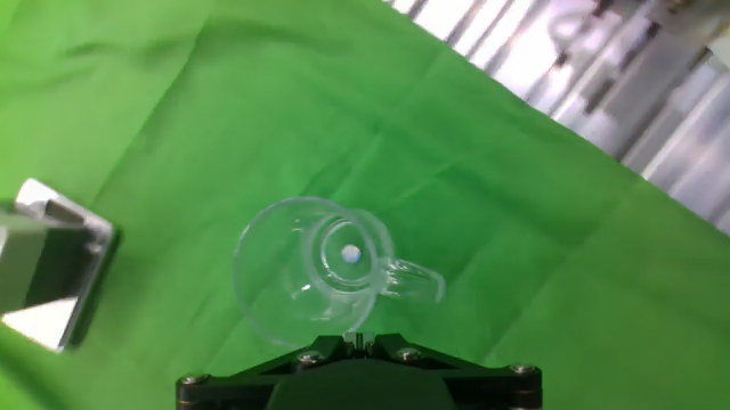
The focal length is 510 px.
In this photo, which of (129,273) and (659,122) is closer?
(659,122)

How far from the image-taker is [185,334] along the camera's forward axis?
1.470 ft

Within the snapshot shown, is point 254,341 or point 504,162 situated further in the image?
point 254,341

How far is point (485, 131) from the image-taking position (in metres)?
0.40

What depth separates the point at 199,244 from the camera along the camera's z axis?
0.44 metres

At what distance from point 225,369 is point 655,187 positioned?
37.3cm

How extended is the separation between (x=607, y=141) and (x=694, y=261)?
0.11m

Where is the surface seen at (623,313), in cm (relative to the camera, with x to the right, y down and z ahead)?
(19.2, 8.6, 39.1)

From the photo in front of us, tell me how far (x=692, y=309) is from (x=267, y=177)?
0.34 meters

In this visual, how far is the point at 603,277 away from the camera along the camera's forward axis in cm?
39.1

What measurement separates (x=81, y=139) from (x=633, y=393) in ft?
1.64

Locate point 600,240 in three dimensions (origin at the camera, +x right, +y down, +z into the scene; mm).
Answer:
(175, 30, 389)

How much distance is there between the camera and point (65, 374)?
0.47m

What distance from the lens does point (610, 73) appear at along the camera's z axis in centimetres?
38.6

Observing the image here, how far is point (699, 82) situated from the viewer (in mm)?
377

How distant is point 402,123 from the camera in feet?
1.34

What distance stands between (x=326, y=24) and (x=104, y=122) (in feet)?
0.70

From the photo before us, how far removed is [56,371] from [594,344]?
465 millimetres

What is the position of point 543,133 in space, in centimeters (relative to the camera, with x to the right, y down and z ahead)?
(13.2, -5.0, 39.0)

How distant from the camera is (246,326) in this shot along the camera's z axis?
0.44 metres
